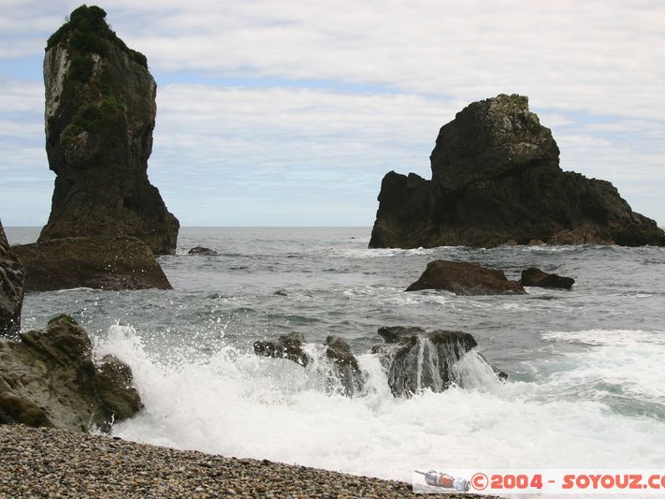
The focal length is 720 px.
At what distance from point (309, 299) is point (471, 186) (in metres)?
36.7

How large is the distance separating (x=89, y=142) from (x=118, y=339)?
113 ft

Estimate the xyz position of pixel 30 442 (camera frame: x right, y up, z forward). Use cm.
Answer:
(-270, -172, 644)

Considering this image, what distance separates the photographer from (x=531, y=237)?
174 feet

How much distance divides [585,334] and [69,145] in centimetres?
3457

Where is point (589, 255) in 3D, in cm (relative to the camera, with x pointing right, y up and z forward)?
(1448, -32, 4094)

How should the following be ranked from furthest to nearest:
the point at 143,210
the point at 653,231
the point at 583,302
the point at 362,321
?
the point at 653,231 → the point at 143,210 → the point at 583,302 → the point at 362,321

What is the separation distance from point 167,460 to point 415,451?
2751 mm

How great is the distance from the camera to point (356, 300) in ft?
66.8

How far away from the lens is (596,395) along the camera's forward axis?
984cm

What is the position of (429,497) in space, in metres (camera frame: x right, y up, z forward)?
(0.80, -2.05, 5.99)

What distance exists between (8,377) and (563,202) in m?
49.8

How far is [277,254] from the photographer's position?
5246 centimetres

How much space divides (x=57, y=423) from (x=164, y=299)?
12.2 m

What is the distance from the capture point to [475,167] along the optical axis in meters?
55.7

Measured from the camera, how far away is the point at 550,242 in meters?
52.3

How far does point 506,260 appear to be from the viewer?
41.0m

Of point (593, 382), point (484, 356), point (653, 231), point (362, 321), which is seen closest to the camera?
point (593, 382)

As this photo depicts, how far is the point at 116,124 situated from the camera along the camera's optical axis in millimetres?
42394

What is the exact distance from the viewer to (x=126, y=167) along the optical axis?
4340cm

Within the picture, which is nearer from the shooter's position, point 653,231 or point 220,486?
point 220,486

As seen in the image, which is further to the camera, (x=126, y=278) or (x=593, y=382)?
(x=126, y=278)

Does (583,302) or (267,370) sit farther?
(583,302)
